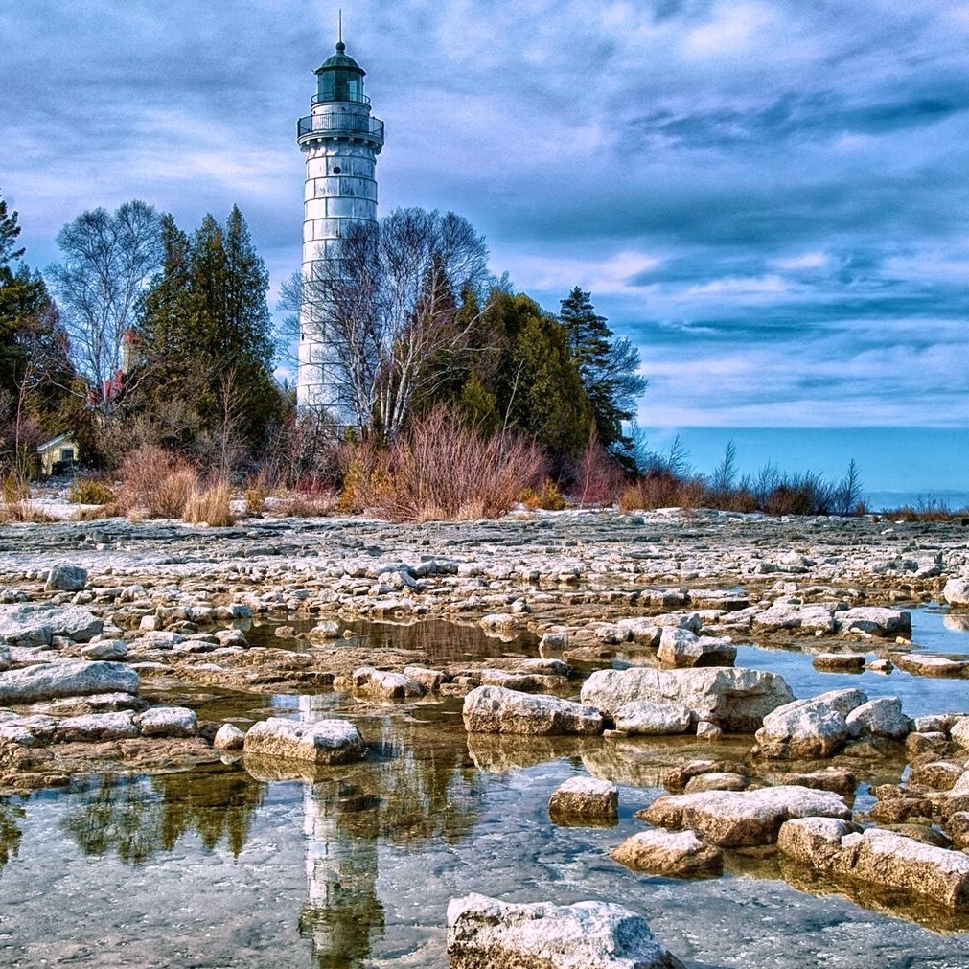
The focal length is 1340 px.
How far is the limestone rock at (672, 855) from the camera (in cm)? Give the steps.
Edge pixels: (611, 850), (722, 856)
Actual size ≈ 25.1 cm
Apparent size = √((722 - 611)² + (856 - 850)²) = 111 px
Depth = focal length · actual size / apparent size = 1340 · 25.1 / 111 = 303.0 cm
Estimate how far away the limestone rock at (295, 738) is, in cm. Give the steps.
Edge pixels: (243, 739), (363, 742)
Actual size ≈ 36.7 cm
Apparent size = √((363 - 243)² + (742 - 739)²) = 120 px
Depth = focal length · actual size / apparent size = 1340 · 36.7 / 120 = 409.8 cm
